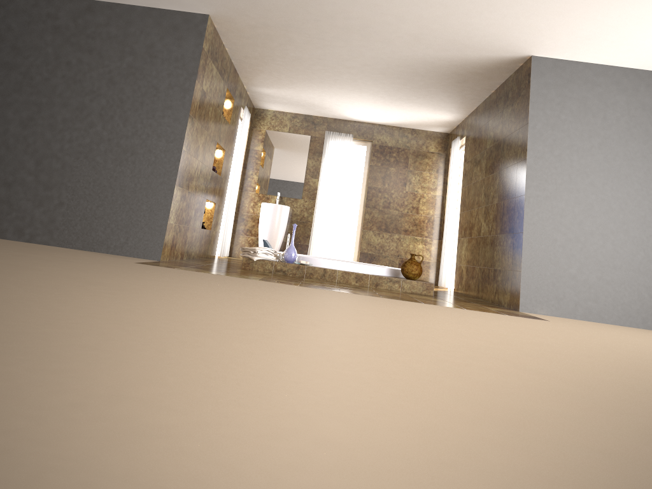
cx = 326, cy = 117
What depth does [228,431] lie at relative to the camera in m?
0.88

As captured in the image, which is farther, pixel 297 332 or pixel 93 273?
pixel 93 273

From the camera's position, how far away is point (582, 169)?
17.5 feet

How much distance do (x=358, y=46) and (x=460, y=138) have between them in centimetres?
312

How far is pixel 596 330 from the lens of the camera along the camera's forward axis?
4.11 meters

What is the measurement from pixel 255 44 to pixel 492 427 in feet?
18.4

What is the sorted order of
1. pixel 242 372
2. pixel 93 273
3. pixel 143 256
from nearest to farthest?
pixel 242 372, pixel 93 273, pixel 143 256

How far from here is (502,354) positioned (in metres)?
2.14

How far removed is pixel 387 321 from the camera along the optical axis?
2.77 meters

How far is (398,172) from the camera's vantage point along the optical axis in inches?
361

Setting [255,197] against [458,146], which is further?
[255,197]

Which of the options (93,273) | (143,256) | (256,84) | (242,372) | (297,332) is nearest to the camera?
(242,372)

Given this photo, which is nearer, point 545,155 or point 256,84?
point 545,155

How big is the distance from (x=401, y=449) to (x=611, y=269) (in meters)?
4.99

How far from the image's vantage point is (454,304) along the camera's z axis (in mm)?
4750

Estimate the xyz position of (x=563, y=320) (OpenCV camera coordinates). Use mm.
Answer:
(2015, 1717, 4664)

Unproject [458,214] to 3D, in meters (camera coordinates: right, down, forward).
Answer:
(2.11, 1.53, 8.76)

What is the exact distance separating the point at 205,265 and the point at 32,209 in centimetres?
172

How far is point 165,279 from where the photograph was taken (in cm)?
339

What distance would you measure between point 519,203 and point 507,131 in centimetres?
99

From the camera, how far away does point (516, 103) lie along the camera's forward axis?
592cm

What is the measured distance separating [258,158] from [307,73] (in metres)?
2.55

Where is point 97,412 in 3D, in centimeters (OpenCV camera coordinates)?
(-37, 47, 88)
